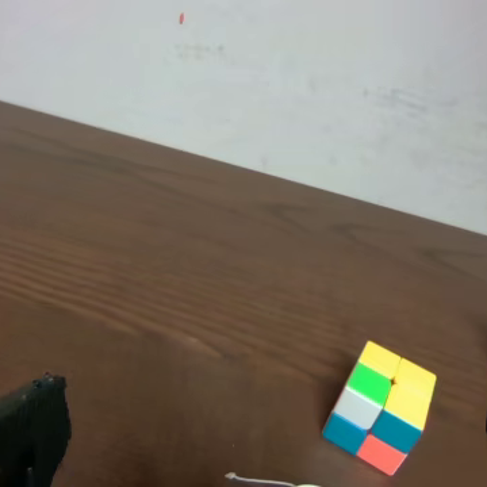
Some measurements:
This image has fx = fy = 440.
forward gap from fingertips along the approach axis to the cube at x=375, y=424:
0.116 m.
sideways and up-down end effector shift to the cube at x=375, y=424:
Right by 0.062 m, down by 0.138 m.
